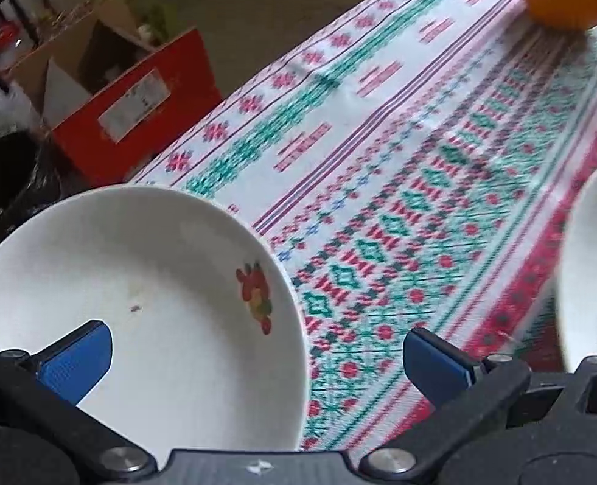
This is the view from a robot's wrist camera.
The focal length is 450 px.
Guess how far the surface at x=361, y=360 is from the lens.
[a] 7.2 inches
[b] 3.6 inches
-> a
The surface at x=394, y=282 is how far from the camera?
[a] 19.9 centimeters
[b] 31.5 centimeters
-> a
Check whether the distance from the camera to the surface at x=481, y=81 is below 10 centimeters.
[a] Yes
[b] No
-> b
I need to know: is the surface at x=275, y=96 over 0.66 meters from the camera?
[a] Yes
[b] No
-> b
